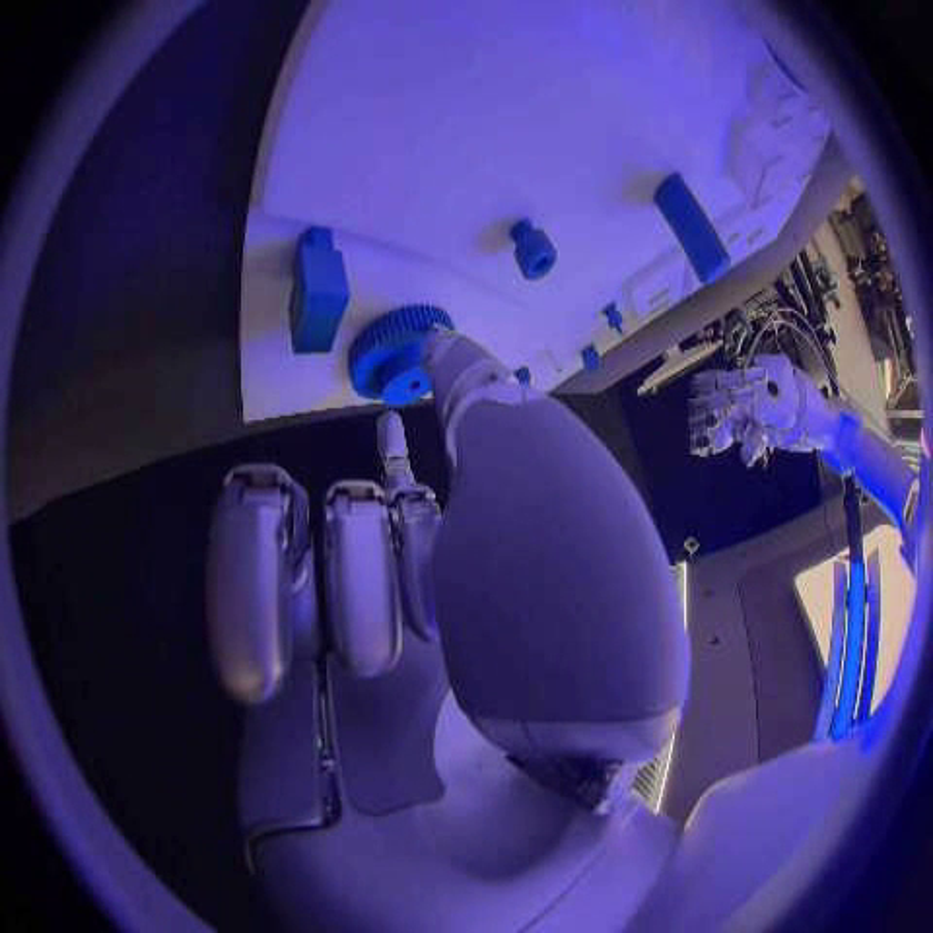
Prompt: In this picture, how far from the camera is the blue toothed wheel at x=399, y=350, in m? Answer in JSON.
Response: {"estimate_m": 0.115}

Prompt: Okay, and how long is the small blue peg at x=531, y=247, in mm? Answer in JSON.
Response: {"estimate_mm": 18}

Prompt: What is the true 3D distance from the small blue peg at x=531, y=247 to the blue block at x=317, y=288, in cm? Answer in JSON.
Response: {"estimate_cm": 6.4}

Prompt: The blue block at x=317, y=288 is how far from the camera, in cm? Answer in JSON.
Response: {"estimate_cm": 5.4}

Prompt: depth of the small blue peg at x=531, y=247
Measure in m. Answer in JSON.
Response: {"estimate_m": 0.071}

